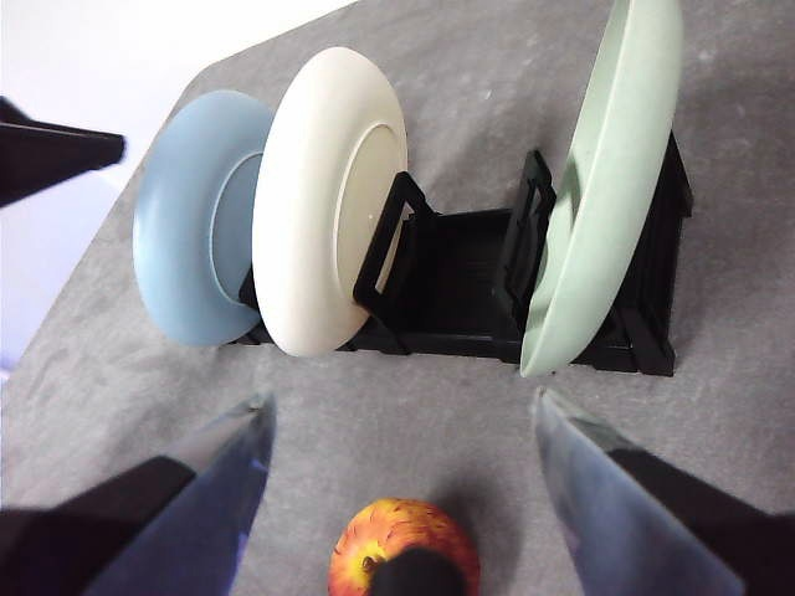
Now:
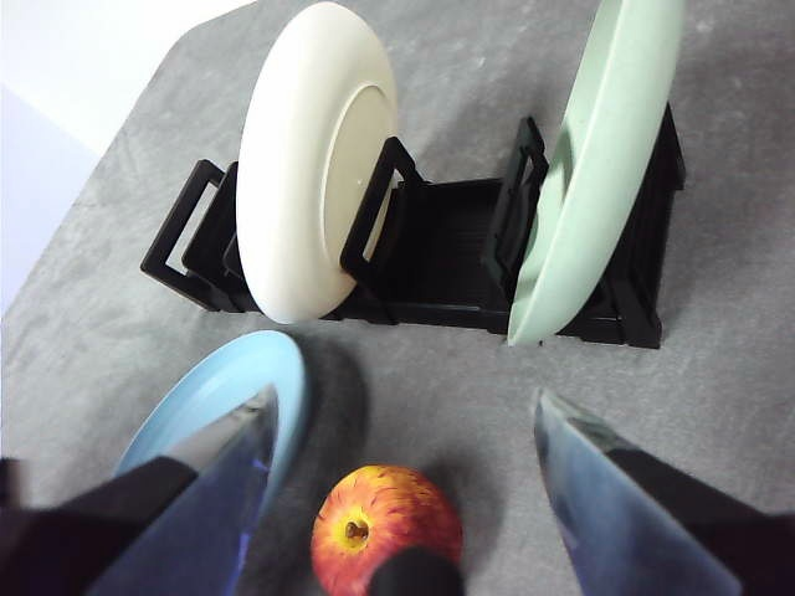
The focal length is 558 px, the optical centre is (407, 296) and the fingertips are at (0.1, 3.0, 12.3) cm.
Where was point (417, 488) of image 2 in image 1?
[433, 521]
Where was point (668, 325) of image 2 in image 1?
[681, 353]
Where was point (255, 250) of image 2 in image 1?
[269, 285]
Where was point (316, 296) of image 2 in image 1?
[329, 328]
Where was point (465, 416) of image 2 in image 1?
[479, 446]
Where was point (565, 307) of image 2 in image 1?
[577, 336]
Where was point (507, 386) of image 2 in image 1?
[521, 416]
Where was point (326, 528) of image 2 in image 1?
[343, 563]
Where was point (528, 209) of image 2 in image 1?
[537, 239]
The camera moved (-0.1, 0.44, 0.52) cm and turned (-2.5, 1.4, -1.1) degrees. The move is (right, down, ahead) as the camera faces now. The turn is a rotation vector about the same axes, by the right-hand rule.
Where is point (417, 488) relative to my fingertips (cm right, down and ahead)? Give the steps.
Match in image 1: (433, 521)
Lens distortion: small
With the camera's turn undone = (433, 521) rotated by (2.5, -1.4, 1.1) degrees = (415, 493)
Parallax in y = 493 - 488 = 5 px, too small to triangulate
Estimated depth ≈ 28.4 cm
Right of the camera = (x - centre x) · depth / focal length = (417 - 407) · 28.4 / 558 = 0.5 cm
Down from the camera = (y - centre y) · depth / focal length = (488 - 296) · 28.4 / 558 = 9.8 cm
Offset = (right, down, depth) - fingertips = (0.5, 9.8, 28.4) - (0.1, 3.0, 12.3) = (0.4, 6.8, 16.1) cm
Would closing now pinch that exact spot? no
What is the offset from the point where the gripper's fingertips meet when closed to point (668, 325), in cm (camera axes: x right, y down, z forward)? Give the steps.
Match in image 1: (681, 353)
Lens distortion: small
With the camera's turn undone = (681, 353) rotated by (2.5, -1.4, 1.1) degrees = (662, 333)
Parallax in y = 333 - 325 = 8 px, too small to triangulate
Estimated depth ≈ 30.7 cm
Right of the camera = (x - centre x) · depth / focal length = (668 - 407) · 30.7 / 558 = 14.4 cm
Down from the camera = (y - centre y) · depth / focal length = (325 - 296) · 30.7 / 558 = 1.6 cm
Offset = (right, down, depth) - fingertips = (14.4, 1.6, 30.7) - (0.1, 3.0, 12.3) = (14.3, -1.4, 18.4) cm
Would closing now pinch that exact spot? no
